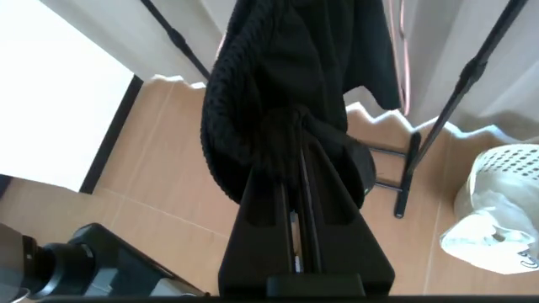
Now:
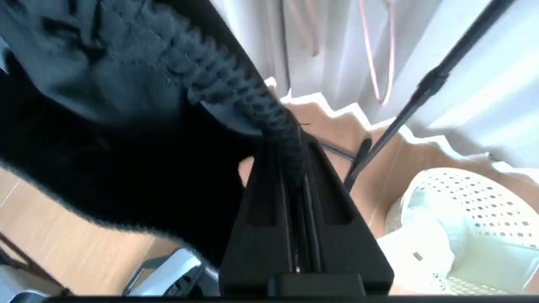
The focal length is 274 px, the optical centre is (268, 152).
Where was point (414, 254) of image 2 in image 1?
[494, 235]
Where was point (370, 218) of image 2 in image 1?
[437, 207]
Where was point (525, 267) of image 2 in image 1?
out of view
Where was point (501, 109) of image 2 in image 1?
out of view
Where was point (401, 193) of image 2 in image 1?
[464, 179]
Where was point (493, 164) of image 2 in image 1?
out of view
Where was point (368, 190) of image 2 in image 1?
[429, 182]
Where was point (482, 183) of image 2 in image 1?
out of view
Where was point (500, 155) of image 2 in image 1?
out of view
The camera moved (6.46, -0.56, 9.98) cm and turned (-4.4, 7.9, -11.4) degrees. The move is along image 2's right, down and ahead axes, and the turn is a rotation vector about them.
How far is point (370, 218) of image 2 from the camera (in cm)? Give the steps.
In image 1: (437, 207)
Lens distortion: small
Without the rotation = (437, 207) rotated by (4.4, -7.9, 11.4) degrees = (376, 209)
Parallax in y = 209 − 218 = -9 px, too small to triangulate
Depth by eye ≈ 118.0 cm
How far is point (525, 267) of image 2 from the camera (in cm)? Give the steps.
In image 1: out of view, so can't triangulate
Depth by eye ≈ 82.2 cm
